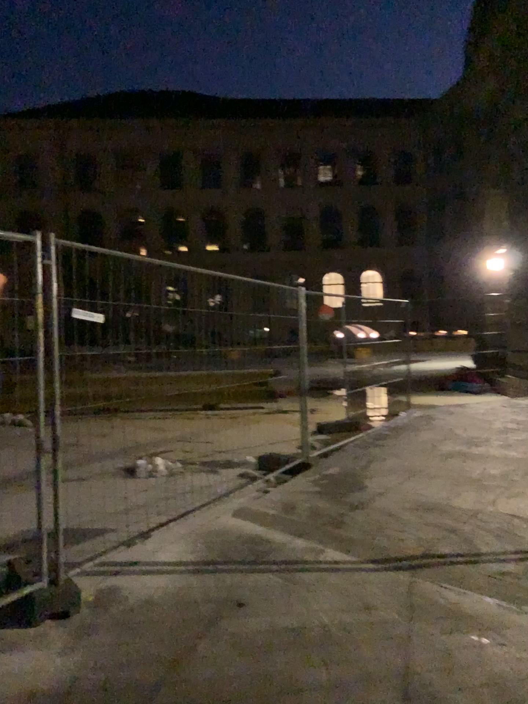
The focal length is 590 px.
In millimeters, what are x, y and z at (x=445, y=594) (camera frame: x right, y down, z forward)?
(998, 1364, 3201)

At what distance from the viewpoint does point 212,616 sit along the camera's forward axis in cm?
300

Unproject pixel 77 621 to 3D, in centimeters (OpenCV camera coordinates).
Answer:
(-93, 139, 293)

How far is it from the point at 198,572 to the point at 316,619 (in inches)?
34.8

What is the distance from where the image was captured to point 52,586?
299cm

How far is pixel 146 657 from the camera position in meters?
2.62

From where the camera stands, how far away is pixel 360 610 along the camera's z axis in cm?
303

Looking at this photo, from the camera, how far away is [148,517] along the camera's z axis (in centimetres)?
381

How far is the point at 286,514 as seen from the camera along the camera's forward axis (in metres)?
4.57

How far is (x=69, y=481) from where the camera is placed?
3164 mm

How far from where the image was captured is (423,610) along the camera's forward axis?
3.02 meters

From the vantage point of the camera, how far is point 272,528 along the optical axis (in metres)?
4.30

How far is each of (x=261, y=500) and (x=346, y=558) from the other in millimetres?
1227

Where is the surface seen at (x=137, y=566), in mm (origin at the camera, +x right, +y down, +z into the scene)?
(-768, 1361, 3590)
